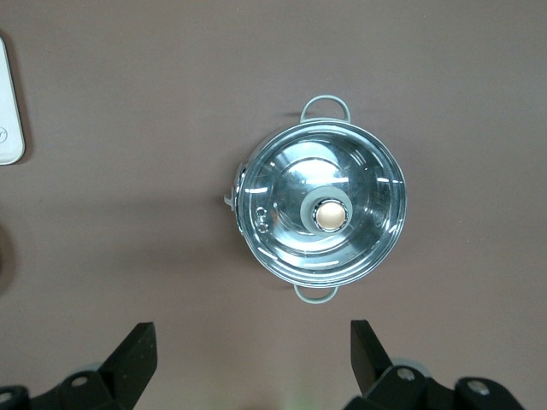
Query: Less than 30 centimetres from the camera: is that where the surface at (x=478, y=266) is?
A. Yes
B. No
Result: B.
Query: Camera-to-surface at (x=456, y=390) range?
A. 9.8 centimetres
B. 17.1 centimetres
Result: A.
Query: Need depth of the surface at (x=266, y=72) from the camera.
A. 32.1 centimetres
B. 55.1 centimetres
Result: B.
